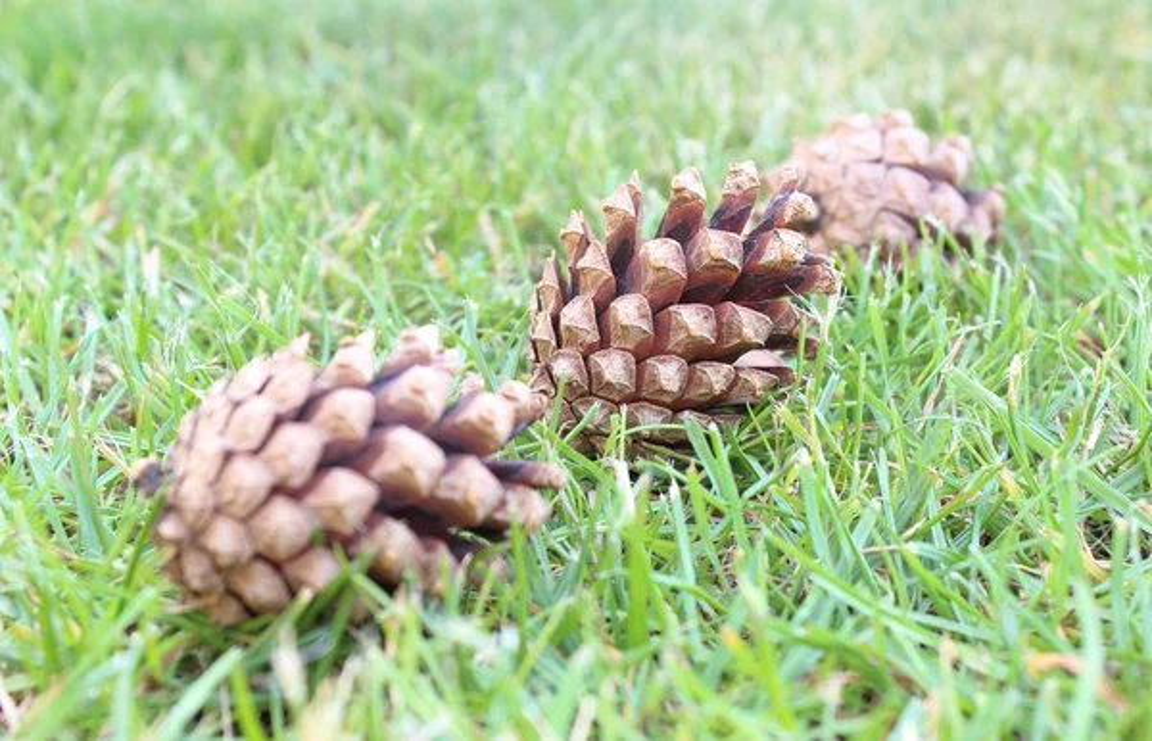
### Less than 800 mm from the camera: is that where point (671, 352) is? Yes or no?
Yes.

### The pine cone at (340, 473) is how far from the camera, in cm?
26.9 cm.

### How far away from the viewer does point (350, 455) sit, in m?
0.274 m.

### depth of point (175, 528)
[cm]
26.9 cm.

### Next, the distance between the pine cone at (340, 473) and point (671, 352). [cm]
8.3 cm.

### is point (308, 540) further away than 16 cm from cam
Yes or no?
Yes.

